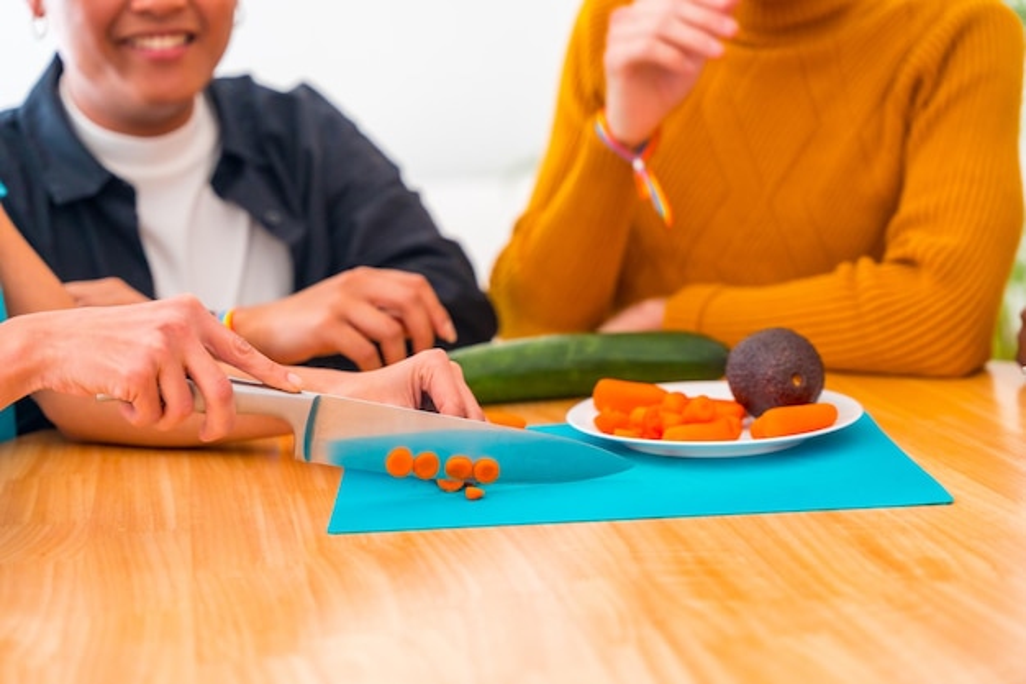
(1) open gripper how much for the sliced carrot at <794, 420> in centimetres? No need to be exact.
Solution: 2 cm
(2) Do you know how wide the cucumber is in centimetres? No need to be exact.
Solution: 5 cm
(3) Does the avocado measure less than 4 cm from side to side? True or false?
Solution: false
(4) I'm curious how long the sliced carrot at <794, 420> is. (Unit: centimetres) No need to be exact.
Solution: 6 cm
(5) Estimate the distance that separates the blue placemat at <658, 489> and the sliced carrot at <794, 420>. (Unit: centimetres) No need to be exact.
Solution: 12 cm
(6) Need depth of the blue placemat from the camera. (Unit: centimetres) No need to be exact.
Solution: 126 cm
